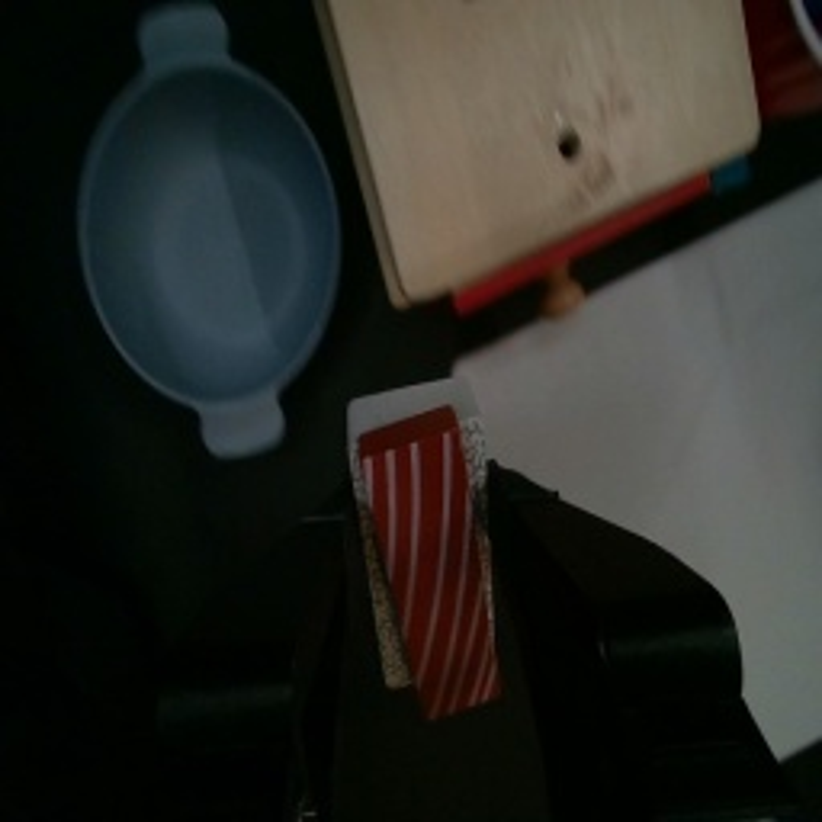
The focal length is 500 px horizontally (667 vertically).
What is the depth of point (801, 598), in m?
0.335
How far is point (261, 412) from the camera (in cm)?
22.5
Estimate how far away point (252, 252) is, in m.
0.269
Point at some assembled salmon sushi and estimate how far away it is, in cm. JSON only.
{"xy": [422, 573], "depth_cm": 12.7}
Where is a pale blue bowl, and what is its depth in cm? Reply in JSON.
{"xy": [210, 226], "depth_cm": 26.3}
